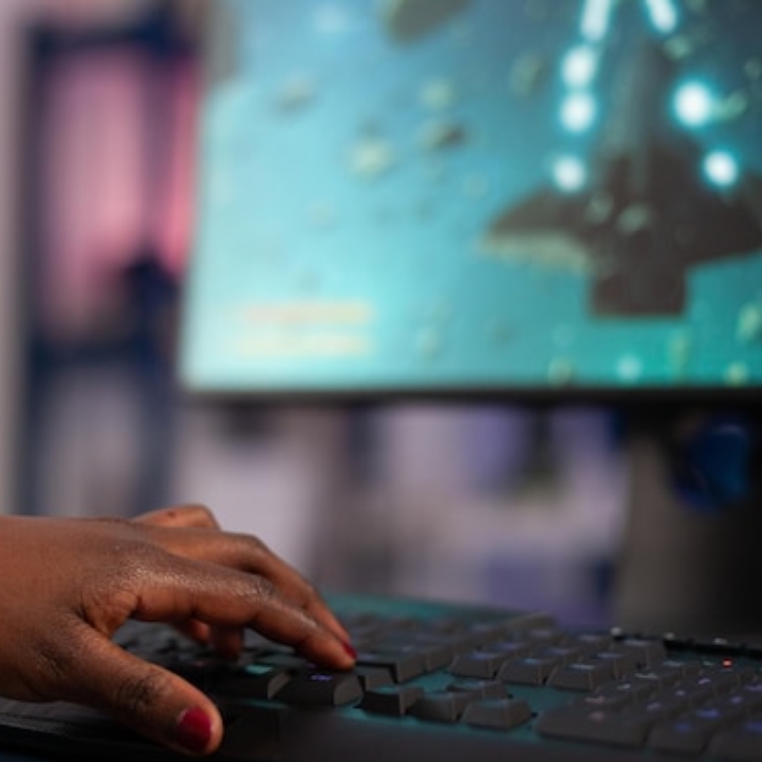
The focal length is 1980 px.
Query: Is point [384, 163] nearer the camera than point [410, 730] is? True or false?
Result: false
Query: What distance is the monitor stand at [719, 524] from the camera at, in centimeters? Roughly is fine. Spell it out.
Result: one hundred thirty-five centimetres
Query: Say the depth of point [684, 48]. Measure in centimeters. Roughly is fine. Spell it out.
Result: one hundred thirty-one centimetres
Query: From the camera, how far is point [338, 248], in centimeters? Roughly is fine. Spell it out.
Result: one hundred fifty centimetres
